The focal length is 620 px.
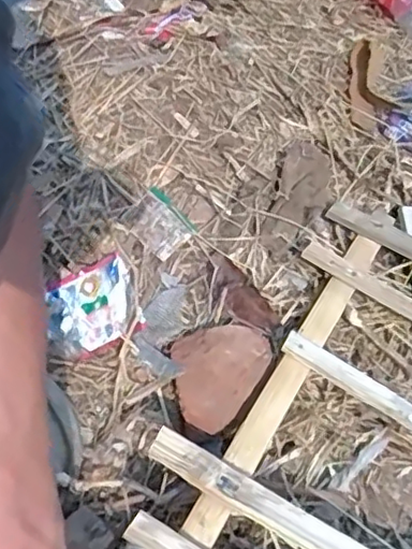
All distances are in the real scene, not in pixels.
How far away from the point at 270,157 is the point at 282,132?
32mm

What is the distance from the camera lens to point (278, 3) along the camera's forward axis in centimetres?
70.4

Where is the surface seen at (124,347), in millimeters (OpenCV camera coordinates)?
(-66, 60, 519)

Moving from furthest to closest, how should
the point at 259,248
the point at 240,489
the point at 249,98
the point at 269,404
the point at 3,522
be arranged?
1. the point at 249,98
2. the point at 259,248
3. the point at 269,404
4. the point at 240,489
5. the point at 3,522

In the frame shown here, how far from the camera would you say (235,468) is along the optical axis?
420 mm

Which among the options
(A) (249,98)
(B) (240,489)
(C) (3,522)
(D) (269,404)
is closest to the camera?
(C) (3,522)

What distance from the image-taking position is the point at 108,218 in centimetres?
58.2

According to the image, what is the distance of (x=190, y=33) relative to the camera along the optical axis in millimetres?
658

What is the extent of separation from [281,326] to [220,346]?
5.7 centimetres

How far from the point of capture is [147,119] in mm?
623

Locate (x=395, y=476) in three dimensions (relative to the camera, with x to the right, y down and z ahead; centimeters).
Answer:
(14.4, 15.3, 46.8)

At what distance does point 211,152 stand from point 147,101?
0.089 meters

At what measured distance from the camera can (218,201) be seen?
1.932 ft

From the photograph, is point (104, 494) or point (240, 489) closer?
point (240, 489)

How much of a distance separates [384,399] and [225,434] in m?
0.130

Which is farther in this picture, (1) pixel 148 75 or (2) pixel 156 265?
(1) pixel 148 75

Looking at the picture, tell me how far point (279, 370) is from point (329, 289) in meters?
0.091

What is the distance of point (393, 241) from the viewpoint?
0.540m

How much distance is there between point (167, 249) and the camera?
0.570 meters

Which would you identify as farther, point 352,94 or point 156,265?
point 352,94

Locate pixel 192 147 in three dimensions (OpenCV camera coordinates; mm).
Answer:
(-13, -125, 609)

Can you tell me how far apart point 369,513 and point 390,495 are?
21 mm

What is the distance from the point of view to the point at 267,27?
68.8 centimetres
